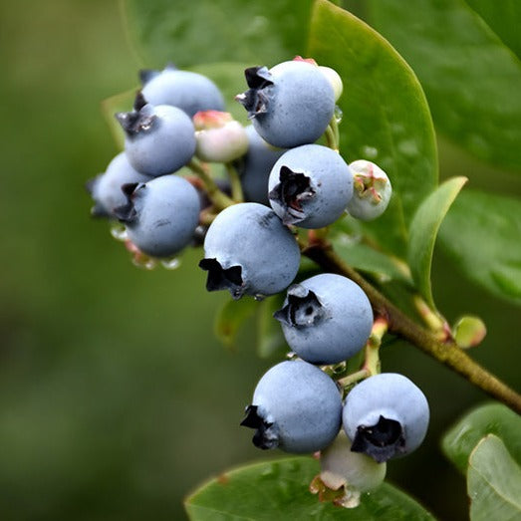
Operator: Is the blueberry cluster at pixel (267,245) more than 13 centimetres from where the picture was taken? True or false?
Robot: True
Operator: Camera distance of the blueberry calyx at pixel (292,194) (cm)?
Robot: 20.4 centimetres
Operator: Depth reading at the green leaf at pixel (290,497) (cm)?
Robot: 23.1 centimetres
Operator: Camera-to-blueberry at pixel (295,408) range (cm)?
Robot: 20.3 centimetres
Operator: Judging from the image, how far is pixel (355,327) from the green leaf at pixel (290,497) (cm)?
Robot: 3.9 centimetres
Operator: Which is nearest the camera out of pixel (327,15) and pixel (481,198)?
Robot: Pixel (327,15)
Operator: Where along the depth axis is pixel (199,44), counting from the camera (cm)?
Robot: 27.7 centimetres
